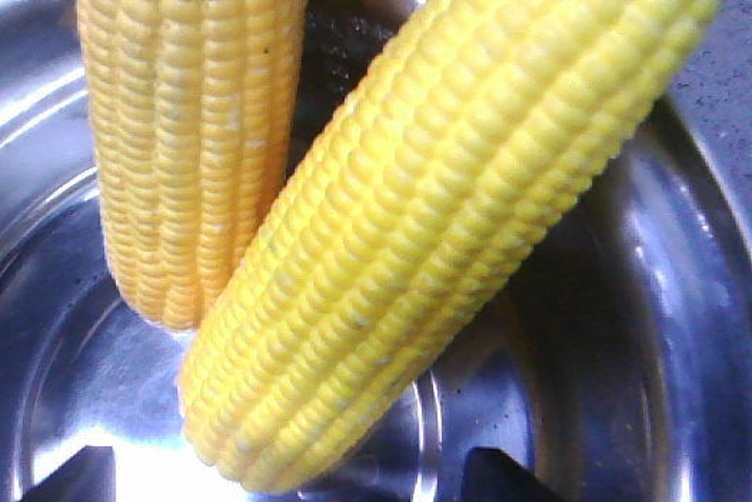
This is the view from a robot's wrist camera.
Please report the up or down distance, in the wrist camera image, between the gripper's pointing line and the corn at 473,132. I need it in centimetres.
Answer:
up by 6
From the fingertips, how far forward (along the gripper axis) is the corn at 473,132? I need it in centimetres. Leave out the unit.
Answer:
3
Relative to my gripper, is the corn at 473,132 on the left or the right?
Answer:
right
